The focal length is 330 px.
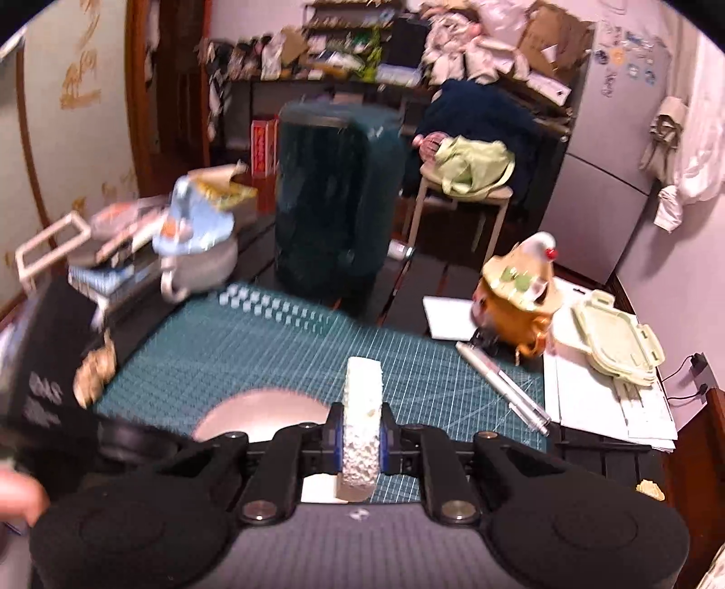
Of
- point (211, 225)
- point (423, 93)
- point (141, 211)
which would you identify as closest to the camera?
point (211, 225)

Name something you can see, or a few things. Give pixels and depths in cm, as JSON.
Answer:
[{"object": "round pale sponge", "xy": [362, 426], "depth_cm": 11.1}, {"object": "bowl", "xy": [263, 415], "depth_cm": 23.5}, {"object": "pale green lid", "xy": [616, 340], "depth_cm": 37.9}]

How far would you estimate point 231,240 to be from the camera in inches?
15.56

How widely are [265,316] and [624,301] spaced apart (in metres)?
1.78

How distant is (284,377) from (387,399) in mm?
103

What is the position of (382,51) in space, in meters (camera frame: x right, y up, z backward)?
(0.125, 1.507, -1.345)

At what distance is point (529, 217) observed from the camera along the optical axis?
1.50 meters

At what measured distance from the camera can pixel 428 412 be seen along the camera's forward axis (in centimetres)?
31.5

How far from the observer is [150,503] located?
0.162 feet

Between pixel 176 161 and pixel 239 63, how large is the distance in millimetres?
947

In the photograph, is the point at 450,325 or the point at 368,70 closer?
the point at 450,325

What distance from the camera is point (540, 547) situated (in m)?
0.04

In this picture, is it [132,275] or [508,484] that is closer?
[508,484]

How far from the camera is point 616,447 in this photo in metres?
0.29

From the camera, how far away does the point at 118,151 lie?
4.261ft

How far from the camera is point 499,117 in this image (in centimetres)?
99.5

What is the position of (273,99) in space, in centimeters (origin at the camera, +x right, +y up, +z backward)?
(-61.2, 164.8, -192.2)

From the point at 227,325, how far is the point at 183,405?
0.11 m
